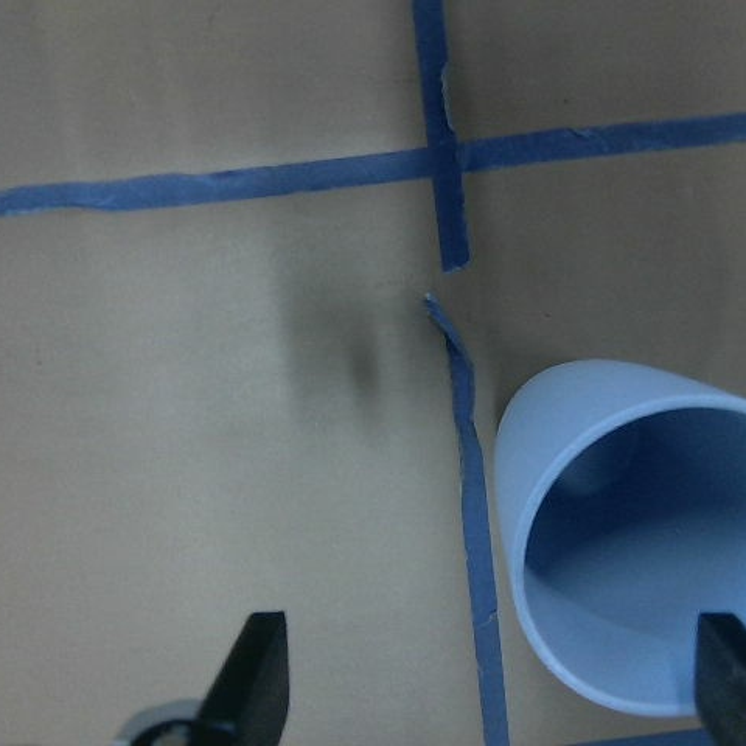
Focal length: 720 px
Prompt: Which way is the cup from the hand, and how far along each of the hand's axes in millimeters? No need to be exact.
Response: Roughly 66 mm right, 6 mm up and 89 mm forward.

